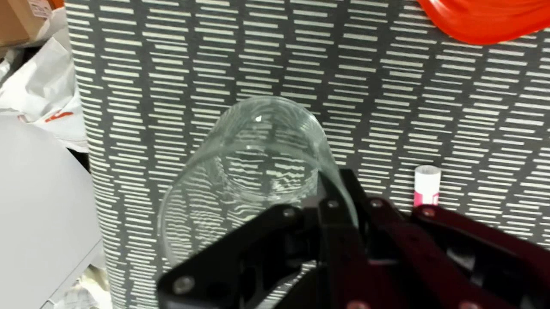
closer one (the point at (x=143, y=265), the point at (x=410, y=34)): The point at (x=410, y=34)
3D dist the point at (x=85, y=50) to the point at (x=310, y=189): 198 mm
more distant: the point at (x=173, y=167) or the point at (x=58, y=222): The point at (x=58, y=222)
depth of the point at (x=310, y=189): 213 mm
